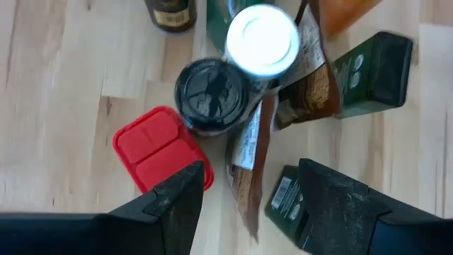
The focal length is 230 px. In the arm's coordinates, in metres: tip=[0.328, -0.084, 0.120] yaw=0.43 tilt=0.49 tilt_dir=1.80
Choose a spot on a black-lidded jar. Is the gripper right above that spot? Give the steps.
Black-lidded jar: at (211, 95)
Spot straight below the gripper: (233, 166)
Gap right in the image ≈ -0.018 m
Gap up in the image ≈ 0.043 m
Image right, in the arm's axes = (cos(yaw), sin(yaw)) = (cos(0.43), sin(0.43)) = (0.909, 0.417)
Image up, in the arm's axes = (-sin(yaw), cos(yaw)) = (-0.417, 0.909)
Move = gap right * image right + gap up * image up = -0.018 * (0.909, 0.417) + 0.043 * (-0.417, 0.909) = (-0.034, 0.032) m
Target = tip + move = (0.328, -0.084) + (-0.034, 0.032) = (0.294, -0.052) m
Distance to move = sqrt((-0.034)^2 + 0.032^2) = 0.047 m
Lined up (within 0.02 m)? 0.047 >= 0.02, so no
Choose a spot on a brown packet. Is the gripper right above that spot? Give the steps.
Brown packet: at (253, 153)
Spot straight below the gripper: (233, 166)
Gap right in the image ≈ 0.009 m
Gap up in the image ≈ 0.009 m
Image right, in the arm's axes = (cos(yaw), sin(yaw)) = (cos(0.43), sin(0.43)) = (0.909, 0.417)
Image up, in the arm's axes = (-sin(yaw), cos(yaw)) = (-0.417, 0.909)
Move = gap right * image right + gap up * image up = 0.009 * (0.909, 0.417) + 0.009 * (-0.417, 0.909) = (0.004, 0.012) m
Target = tip + move = (0.328, -0.084) + (0.004, 0.012) = (0.332, -0.072) m
Distance to move = sqrt(0.004^2 + 0.012^2) = 0.013 m
Lined up (within 0.02 m)? 0.013 < 0.02, so yes
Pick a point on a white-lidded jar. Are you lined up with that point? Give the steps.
White-lidded jar: at (262, 39)
Spot straight below the gripper: (233, 166)
Gap right in the image ≈ 0.014 m
Gap up in the image ≈ 0.077 m
Image right, in the arm's axes = (cos(yaw), sin(yaw)) = (cos(0.43), sin(0.43)) = (0.909, 0.417)
Image up, in the arm's axes = (-sin(yaw), cos(yaw)) = (-0.417, 0.909)
Move = gap right * image right + gap up * image up = 0.014 * (0.909, 0.417) + 0.077 * (-0.417, 0.909) = (-0.019, 0.076) m
Target = tip + move = (0.328, -0.084) + (-0.019, 0.076) = (0.309, -0.008) m
Distance to move = sqrt((-0.019)^2 + 0.076^2) = 0.078 m
Lined up (within 0.02 m)? 0.078 >= 0.02, so no
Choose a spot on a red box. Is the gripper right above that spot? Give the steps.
Red box: at (157, 147)
Spot straight below the gripper: (233, 166)
Gap right in the image ≈ -0.052 m
Gap up in the image ≈ 0.013 m
Image right, in the arm's axes = (cos(yaw), sin(yaw)) = (cos(0.43), sin(0.43)) = (0.909, 0.417)
Image up, in the arm's axes = (-sin(yaw), cos(yaw)) = (-0.417, 0.909)
Move = gap right * image right + gap up * image up = -0.052 * (0.909, 0.417) + 0.013 * (-0.417, 0.909) = (-0.053, -0.010) m
Target = tip + move = (0.328, -0.084) + (-0.053, -0.010) = (0.275, -0.094) m
Distance to move = sqrt((-0.053)^2 + (-0.010)^2) = 0.054 m
Lined up (within 0.02 m)? 0.054 >= 0.02, so no
